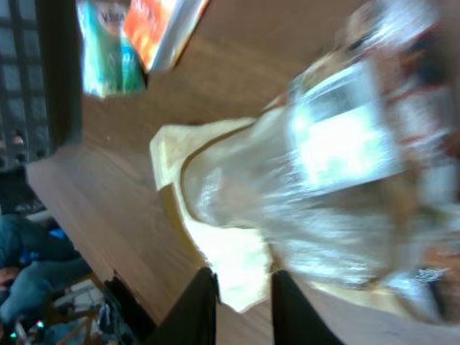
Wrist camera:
I'm the arm. In my wrist camera, how far is the green packet above or below where I'm pointing? Answer in a sentence.
According to the wrist camera, the green packet sits relative to the claw's center line at 35 millimeters up.
How far to go forward till I'm level with the green packet? Answer in a sentence.
The remaining forward travel before the fingers are even with the green packet is 202 millimeters.
How should I move, left or right, to get my gripper in line with the green packet? Answer in a sentence.
Relative to my fingers, the green packet is on my left.
